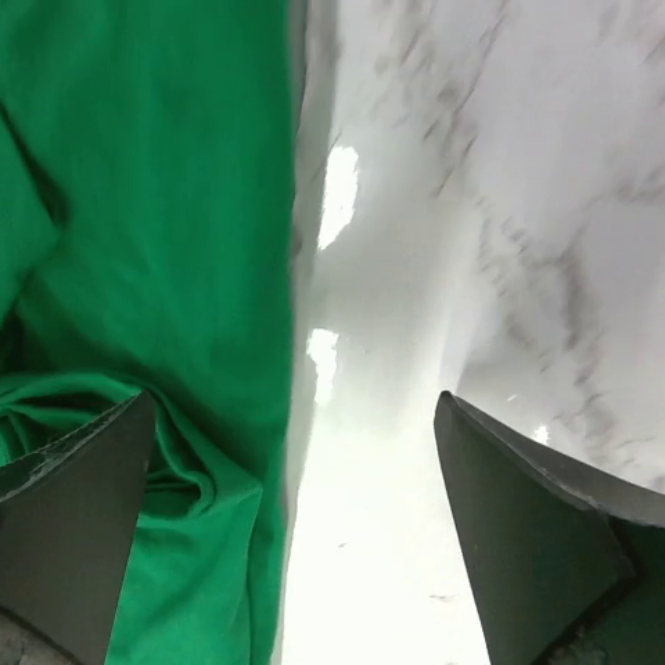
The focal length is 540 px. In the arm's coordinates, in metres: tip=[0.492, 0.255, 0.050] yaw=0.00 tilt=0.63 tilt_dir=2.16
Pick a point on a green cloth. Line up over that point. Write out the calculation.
Green cloth: pixel (85, 155)
Where the gripper would land: (327, 368)
Gap right in the image ~ -0.077 m
Gap up in the image ~ 0.066 m
Image right, in the arm's axes = (cos(yaw), sin(yaw)) = (cos(0.00), sin(0.00)) = (1.000, 0.000)
Image up, in the arm's axes = (-sin(yaw), cos(yaw)) = (0.000, 1.000)
Move = gap right * image right + gap up * image up = -0.077 * (1.000, 0.000) + 0.066 * (0.000, 1.000) = (-0.077, 0.066) m
Target = tip + move = (0.492, 0.255) + (-0.077, 0.066) = (0.415, 0.321) m
Distance to move = sqrt((-0.077)**2 + 0.066**2) = 0.101 m
Lined up before the move (within 0.02 m)? 0.101 >= 0.02, so no
